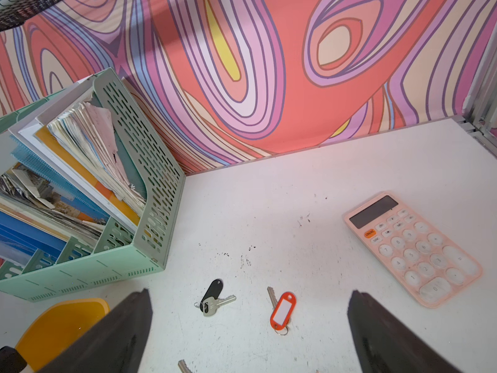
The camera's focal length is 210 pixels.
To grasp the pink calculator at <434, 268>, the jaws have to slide right.
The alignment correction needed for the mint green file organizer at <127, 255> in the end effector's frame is 0.220 metres to the left and 0.174 metres down.
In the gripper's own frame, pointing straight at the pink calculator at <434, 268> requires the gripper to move down.
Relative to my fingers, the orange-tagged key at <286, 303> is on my right.
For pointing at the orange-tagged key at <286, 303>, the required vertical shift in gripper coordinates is down.
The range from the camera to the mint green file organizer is 0.362 metres.
